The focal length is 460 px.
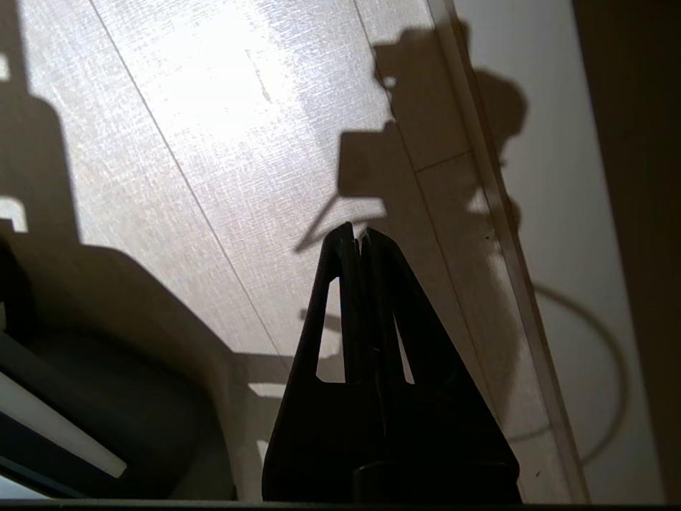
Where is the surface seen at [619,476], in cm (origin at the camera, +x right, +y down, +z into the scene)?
(30.6, 24.2, 51.4)

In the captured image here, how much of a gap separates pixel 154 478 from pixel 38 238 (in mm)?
277

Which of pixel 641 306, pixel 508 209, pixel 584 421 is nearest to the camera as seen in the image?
pixel 508 209

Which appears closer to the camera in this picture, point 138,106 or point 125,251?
point 138,106

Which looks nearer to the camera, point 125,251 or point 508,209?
point 508,209

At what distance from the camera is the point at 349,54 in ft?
1.306

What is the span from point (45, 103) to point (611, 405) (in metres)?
0.607

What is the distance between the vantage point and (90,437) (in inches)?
11.58

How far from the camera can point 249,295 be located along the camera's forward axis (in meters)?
0.481

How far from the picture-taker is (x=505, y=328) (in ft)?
1.660

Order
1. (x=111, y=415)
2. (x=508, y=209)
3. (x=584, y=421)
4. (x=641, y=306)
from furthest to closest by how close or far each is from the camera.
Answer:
(x=584, y=421) > (x=641, y=306) > (x=508, y=209) > (x=111, y=415)

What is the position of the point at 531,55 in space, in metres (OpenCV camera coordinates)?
(0.134, -0.141, 0.330)

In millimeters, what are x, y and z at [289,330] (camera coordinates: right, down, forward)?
(-55, 81, 501)

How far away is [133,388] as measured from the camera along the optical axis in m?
0.445

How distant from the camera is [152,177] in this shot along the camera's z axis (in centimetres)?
43.2

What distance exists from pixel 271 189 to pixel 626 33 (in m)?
0.301

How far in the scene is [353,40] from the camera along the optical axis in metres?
0.394

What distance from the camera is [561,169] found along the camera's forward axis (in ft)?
1.195

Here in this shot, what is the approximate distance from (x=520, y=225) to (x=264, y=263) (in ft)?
0.792

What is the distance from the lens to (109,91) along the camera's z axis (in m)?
0.402

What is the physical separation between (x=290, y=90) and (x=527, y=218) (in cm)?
22.9

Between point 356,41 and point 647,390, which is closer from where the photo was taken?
point 356,41

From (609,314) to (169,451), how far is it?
391 millimetres
